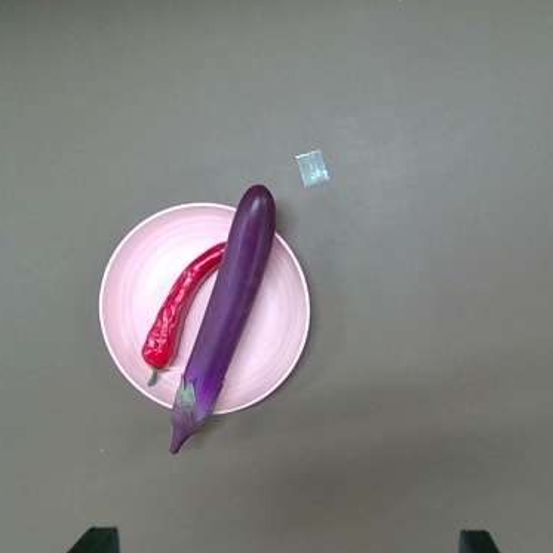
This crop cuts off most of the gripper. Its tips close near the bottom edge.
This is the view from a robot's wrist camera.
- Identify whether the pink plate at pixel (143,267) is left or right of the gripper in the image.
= left
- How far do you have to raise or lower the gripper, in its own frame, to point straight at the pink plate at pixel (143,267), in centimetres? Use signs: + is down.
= -8.3
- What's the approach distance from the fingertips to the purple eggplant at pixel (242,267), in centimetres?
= 35.0
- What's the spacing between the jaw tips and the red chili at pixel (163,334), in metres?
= 0.395
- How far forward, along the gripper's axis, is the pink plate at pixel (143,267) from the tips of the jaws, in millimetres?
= 390
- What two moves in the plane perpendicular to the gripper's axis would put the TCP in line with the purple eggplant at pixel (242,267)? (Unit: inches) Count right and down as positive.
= [-2.6, -3.2]
